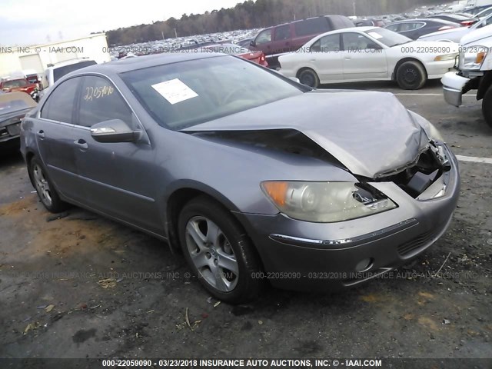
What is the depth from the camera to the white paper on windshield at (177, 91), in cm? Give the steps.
Edge pixels: (151, 85), (198, 95)
Physical span parallel to the image plane ≈ 37.1 cm
Span in pixels = √((198 − 151)² + (95 − 85)²) = 48 px
Focal length ≈ 440 px
Depth = focal length × physical span ÷ span in pixels = 440 × 37.1 ÷ 48 = 340.1 cm
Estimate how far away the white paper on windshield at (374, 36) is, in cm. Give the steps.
Edge pixels: (369, 32), (380, 38)
Physical span parallel to the image plane ≈ 30.0 cm
Span in pixels = √((380 − 369)² + (38 − 32)²) = 13 px
Depth = focal length × physical span ÷ span in pixels = 440 × 30.0 ÷ 13 = 1015.4 cm
